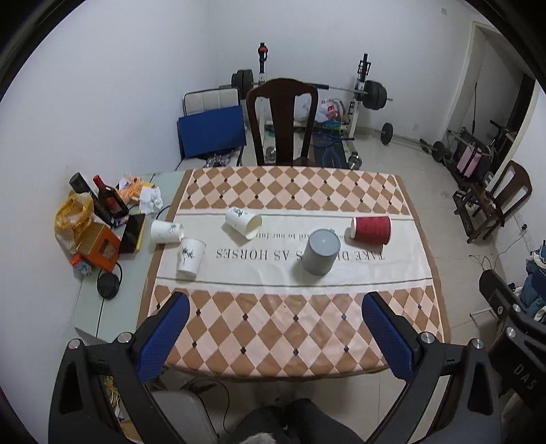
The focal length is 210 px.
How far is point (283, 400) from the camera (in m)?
0.812
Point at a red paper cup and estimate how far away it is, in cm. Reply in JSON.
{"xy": [371, 230], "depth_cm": 53.9}
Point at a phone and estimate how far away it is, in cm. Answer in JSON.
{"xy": [133, 232], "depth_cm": 58.2}
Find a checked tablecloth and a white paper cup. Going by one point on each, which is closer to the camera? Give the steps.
Checked tablecloth: at (273, 314), depth: about 47.7 cm
White paper cup: at (243, 223), depth: about 55.3 cm
Comparison: 47.7 < 55.3
Answer: checked tablecloth
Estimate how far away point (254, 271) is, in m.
0.542
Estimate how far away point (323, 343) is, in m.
0.432
